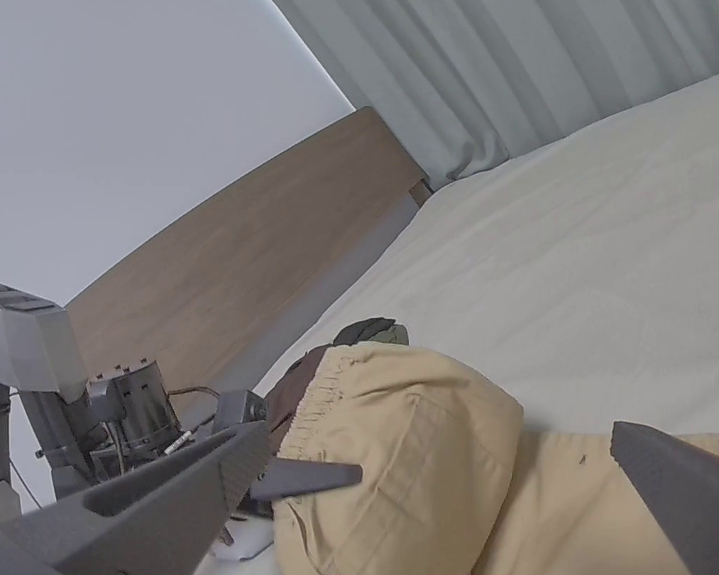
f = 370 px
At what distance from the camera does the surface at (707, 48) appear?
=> About 1.9 feet from the camera.
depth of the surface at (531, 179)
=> That's 2.9 feet.
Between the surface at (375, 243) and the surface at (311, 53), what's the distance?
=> I'd say 2.9 feet.
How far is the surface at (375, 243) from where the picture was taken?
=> Around 4.4 feet.
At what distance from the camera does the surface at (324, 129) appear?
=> Approximately 4.3 feet.
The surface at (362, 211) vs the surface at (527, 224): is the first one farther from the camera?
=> yes
